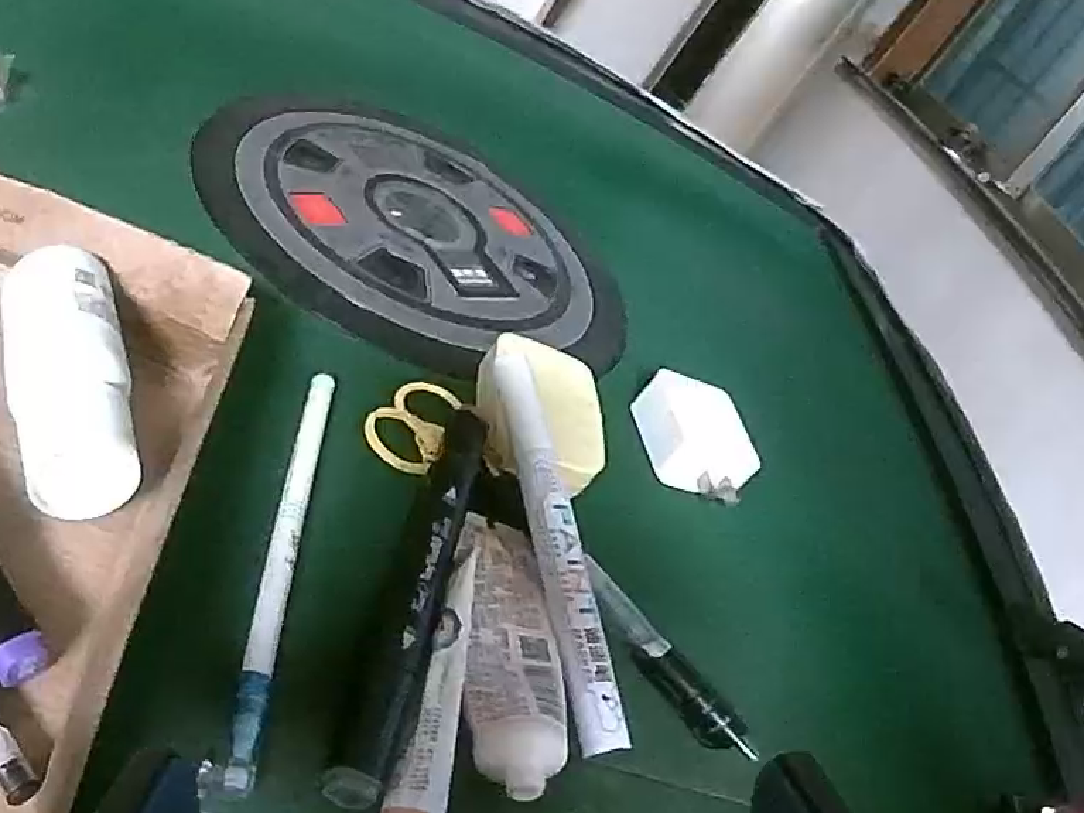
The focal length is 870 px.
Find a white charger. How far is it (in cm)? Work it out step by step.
Position in the image: (694, 443)
Endpoints: (662, 369), (725, 504)
Size in the image = sqrt((725 - 662)**2 + (504 - 369)**2) = 149 px
Actual size ~ 6.5 cm
Distance = focal length * actual size / size in the image = 870 * 6.5 / 149 = 38.0 cm
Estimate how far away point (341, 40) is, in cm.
51.3
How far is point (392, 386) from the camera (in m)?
0.32
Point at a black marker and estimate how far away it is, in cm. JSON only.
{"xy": [419, 598], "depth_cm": 23.4}
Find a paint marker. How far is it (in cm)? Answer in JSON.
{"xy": [560, 542], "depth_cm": 27.0}
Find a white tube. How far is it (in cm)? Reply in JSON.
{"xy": [517, 669], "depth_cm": 24.1}
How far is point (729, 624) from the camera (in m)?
0.33
